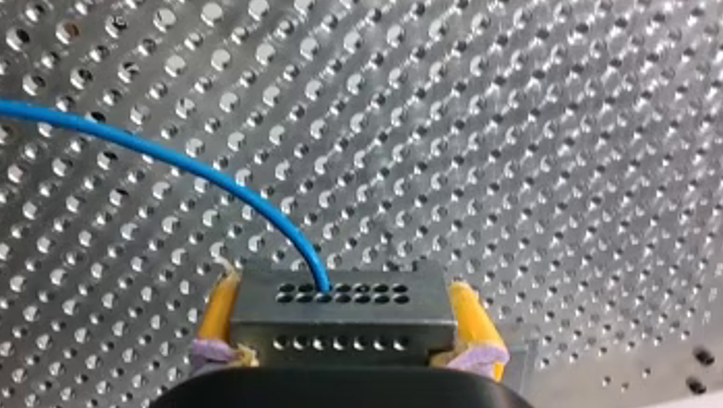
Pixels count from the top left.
Give me the range from the camera to the connector located at (340, 319). Reply in plain English. From the lens, the connector located at (340, 319) is about 10.8 cm away.
How much further from the camera does the surface at (550, 162) appear to be than the surface at (59, 185)? Reply in plain English. From the camera, the surface at (550, 162) is more distant than the surface at (59, 185) by 4.9 cm.
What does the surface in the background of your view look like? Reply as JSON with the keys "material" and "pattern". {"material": "metal", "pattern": "rows of round holes"}
Identify the one closer to the camera: the surface at (713, 166) or the surface at (253, 65). Reply in plain English. Of the surface at (713, 166) and the surface at (253, 65), the lower depth value goes to the surface at (253, 65).
Let me check the distance from the connector located at (340, 319) to the surface at (293, 197). Reply in plain English. In the real scene, the connector located at (340, 319) and the surface at (293, 197) are separated by 20.8 cm, point to point.
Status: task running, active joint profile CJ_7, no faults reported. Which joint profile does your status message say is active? The active joint profile is CJ_7.
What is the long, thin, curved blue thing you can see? It looks like a blue cable or wire.
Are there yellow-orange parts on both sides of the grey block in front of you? Yes, there is a yellow-orange part on each side of the grey block.
